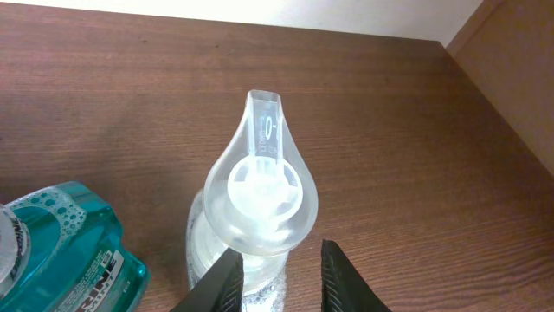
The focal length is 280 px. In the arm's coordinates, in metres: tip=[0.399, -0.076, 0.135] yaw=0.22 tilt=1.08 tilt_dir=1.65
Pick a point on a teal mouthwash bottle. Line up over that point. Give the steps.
Teal mouthwash bottle: at (61, 252)
Spot straight below the gripper: below the picture
Offset right in the picture ≈ -0.068 m
Offset up in the picture ≈ 0.000 m
Picture right, in the arm's axes = (cos(yaw), sin(yaw)) = (cos(0.22), sin(0.22)) = (0.976, 0.218)
Picture up, in the arm's axes = (-sin(yaw), cos(yaw)) = (-0.218, 0.976)
Move = offset right × picture right + offset up × picture up = -0.068 × (0.976, 0.218) + 0.000 × (-0.218, 0.976) = (-0.066, -0.015) m
Target = tip + move = (0.399, -0.076) + (-0.066, -0.015) = (0.333, -0.091) m
Distance to move = √((-0.066)² + (-0.015)²) = 0.068 m
Already lined up (within 0.02 m)? 0.068 ≥ 0.02, so no
